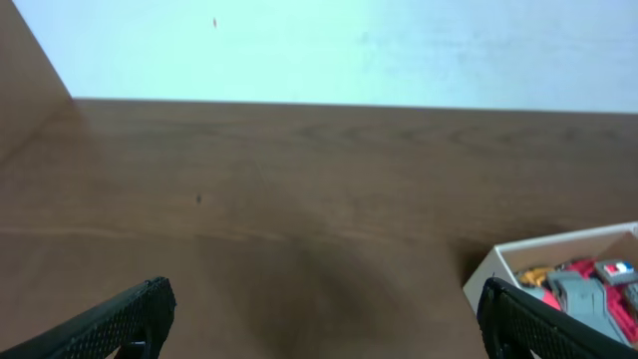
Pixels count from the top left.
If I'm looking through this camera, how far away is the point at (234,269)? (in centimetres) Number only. 42.7
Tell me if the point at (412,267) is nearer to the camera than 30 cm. no
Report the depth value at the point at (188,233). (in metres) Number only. 0.463
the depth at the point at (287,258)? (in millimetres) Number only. 439
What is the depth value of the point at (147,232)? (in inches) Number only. 18.2
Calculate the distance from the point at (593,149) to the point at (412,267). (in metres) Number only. 0.474
